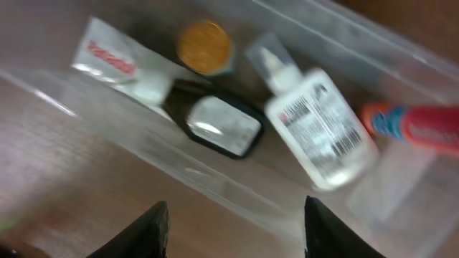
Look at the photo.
1. A rangefinder aimed at the white packet near x=115, y=61 accidentally measured the red tube instead. Is the resulting reading for the white packet near x=115, y=61 too low or too high?
Too low
2. To push the gold cap near x=206, y=46 toward the white bottle near x=323, y=136, should I put my hand on the right or left side of the gold cap near x=206, y=46, as seen from the camera?
Left
3. Gripper's trailing side when heading for the red tube, camera view: right or left?
Left
4. Reading this image like a line of Arabic text, which would you reach first, the gold cap near x=206, y=46 or the red tube?
The red tube
5. Scanning this image right to left, as in Arabic, would you reach the white packet near x=115, y=61 after or before the centre?
After
6. Seen from the wrist camera, if a straight sideways move brings the gripper against the white packet near x=115, y=61, which side of the white packet near x=115, y=61, left or right, gets touched?
Right
